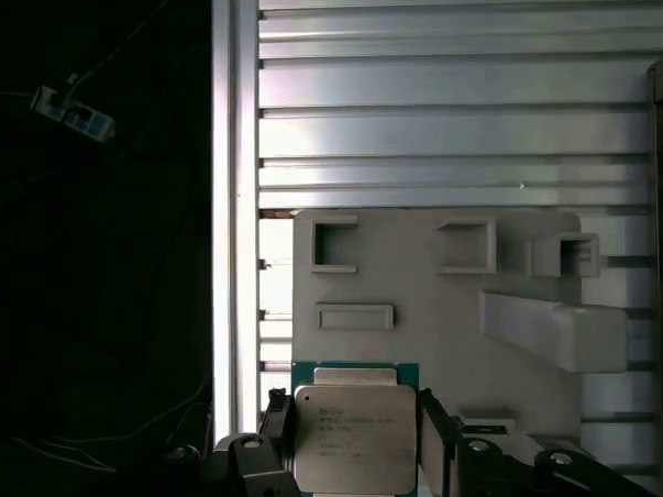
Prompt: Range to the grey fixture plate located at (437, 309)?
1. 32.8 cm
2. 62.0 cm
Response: 1

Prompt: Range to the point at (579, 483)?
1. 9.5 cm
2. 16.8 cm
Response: 1

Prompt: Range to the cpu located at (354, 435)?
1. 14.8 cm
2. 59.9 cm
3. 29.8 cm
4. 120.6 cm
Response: 1

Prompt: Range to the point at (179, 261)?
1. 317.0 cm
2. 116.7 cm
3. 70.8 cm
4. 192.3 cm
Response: 2

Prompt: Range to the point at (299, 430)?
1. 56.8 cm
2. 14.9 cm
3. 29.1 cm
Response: 2

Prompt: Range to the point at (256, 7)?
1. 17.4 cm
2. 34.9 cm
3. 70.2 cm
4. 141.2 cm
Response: 2

